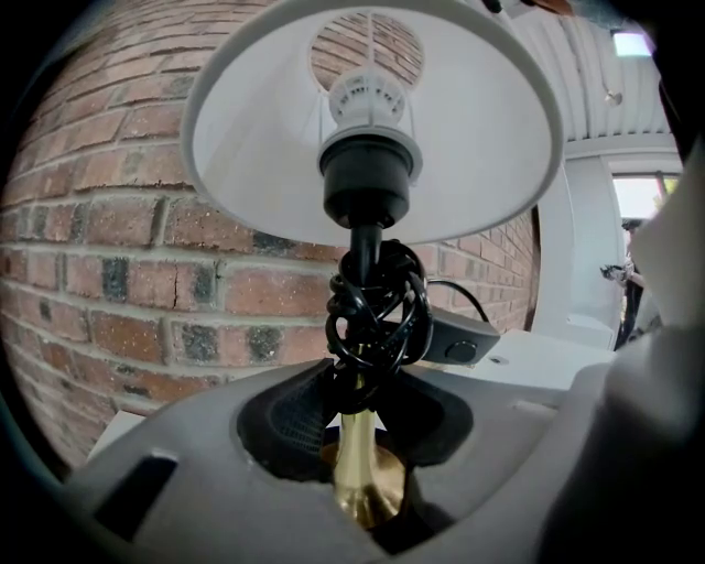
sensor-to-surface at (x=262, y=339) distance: 5.9 inches
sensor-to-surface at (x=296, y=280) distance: 6.4 inches
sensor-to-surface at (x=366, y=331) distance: 3.0 inches
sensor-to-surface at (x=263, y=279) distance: 5.8 inches
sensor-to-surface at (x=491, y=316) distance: 17.1 inches
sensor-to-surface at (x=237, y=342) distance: 5.5 inches
